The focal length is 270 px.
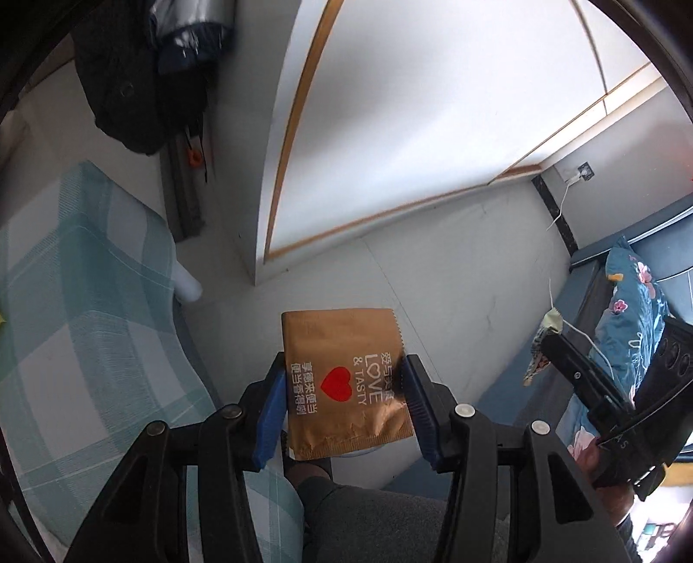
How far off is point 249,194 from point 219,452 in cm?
28.8

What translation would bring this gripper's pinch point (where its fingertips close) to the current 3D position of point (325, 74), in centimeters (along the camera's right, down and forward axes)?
(-1.4, -18.6, 0.5)

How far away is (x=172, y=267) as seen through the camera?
0.975ft

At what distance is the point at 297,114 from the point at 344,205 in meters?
0.25

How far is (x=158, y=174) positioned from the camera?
1.694ft

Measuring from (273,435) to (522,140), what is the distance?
74.3 centimetres

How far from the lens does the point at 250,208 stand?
30.9 centimetres

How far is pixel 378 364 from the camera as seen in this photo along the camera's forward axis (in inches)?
4.40

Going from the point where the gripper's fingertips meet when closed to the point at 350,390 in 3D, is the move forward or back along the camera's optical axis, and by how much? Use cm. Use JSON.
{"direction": "back", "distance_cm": 2.6}

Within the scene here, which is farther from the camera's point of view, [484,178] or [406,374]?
[484,178]

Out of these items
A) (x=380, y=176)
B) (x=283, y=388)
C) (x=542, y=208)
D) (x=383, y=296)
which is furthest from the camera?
(x=542, y=208)

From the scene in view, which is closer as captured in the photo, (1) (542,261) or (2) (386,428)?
(2) (386,428)

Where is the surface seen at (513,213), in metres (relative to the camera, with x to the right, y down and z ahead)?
(0.748, -0.366, 0.985)

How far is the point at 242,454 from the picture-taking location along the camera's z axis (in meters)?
0.06

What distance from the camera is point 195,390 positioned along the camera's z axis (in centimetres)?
25.1

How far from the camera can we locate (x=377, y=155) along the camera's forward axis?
29.7 cm

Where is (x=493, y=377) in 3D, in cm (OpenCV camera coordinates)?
(46.1, 25.7, 71.7)

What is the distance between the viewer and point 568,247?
115.5 centimetres

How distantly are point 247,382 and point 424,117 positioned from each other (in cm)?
53.8

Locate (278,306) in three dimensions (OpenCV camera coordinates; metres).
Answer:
(-0.143, 0.024, 0.556)

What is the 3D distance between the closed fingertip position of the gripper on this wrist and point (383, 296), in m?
0.53

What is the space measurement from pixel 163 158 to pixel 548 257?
1583 millimetres

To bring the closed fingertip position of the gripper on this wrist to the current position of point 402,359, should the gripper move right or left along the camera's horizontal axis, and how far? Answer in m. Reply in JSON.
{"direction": "right", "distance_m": 0.025}

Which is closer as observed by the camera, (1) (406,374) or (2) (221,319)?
(1) (406,374)

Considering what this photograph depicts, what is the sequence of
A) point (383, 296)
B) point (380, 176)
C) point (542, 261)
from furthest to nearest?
point (542, 261) → point (383, 296) → point (380, 176)

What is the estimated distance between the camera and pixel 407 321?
654mm
